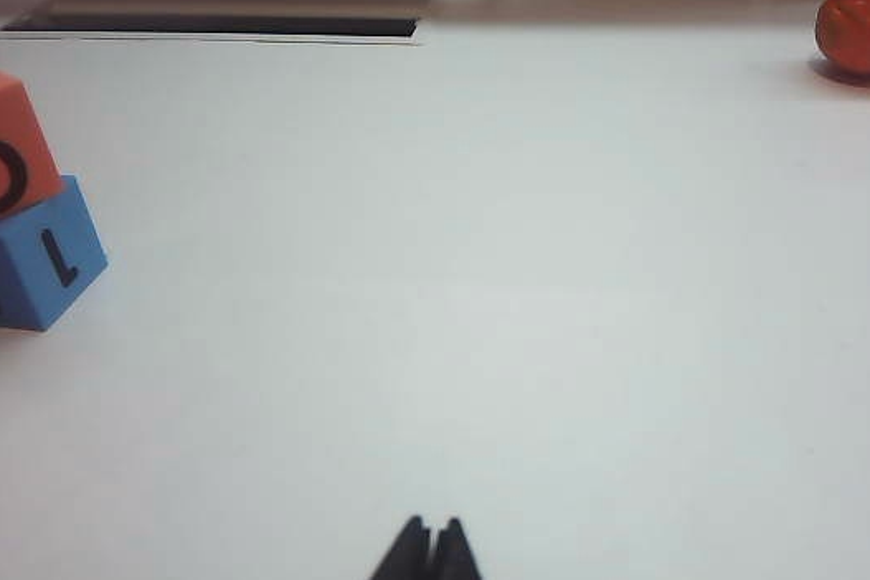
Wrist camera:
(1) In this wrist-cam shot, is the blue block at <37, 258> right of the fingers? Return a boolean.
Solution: false
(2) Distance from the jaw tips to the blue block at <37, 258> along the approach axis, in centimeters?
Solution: 20.9 cm
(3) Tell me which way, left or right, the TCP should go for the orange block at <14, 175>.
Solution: left
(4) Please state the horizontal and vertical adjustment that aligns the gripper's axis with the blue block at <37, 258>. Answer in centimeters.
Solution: left 19.7 cm, down 8.8 cm
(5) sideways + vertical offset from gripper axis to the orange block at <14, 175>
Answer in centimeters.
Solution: left 20.0 cm, down 5.3 cm
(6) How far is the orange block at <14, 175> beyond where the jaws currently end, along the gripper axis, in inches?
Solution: 8.6 in
